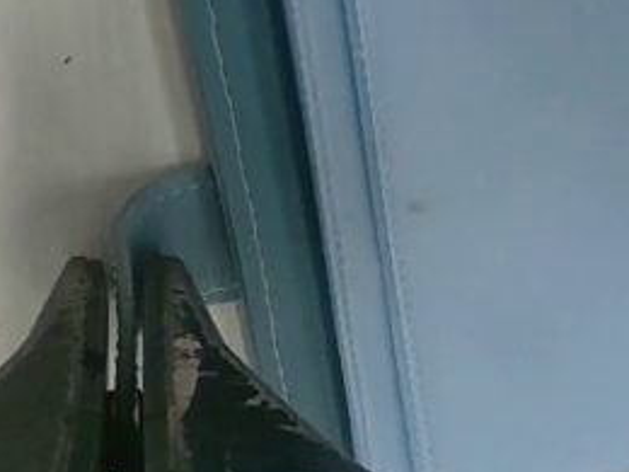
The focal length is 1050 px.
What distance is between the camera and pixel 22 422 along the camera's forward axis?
87mm

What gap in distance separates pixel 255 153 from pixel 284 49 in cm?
1.5

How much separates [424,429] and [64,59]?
0.075 m

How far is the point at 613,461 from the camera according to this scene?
0.171 m

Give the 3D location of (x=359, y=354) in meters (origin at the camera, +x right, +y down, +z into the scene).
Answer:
(0.006, 0.017, 0.153)

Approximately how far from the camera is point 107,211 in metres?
0.146

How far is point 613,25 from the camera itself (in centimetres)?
14.5

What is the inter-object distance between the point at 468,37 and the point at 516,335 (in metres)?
0.045

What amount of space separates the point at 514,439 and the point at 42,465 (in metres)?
0.100

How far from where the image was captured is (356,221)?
147mm

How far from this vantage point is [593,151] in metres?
0.151

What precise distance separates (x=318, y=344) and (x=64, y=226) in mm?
40

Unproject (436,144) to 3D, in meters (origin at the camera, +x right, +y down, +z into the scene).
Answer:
(0.016, -0.013, 0.145)

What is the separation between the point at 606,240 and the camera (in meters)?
0.156

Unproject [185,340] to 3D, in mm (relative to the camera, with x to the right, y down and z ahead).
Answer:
(-14, 11, 110)

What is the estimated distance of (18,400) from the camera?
9.2cm

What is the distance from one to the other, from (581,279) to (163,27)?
0.069 m

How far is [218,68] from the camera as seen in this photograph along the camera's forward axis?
5.44 inches
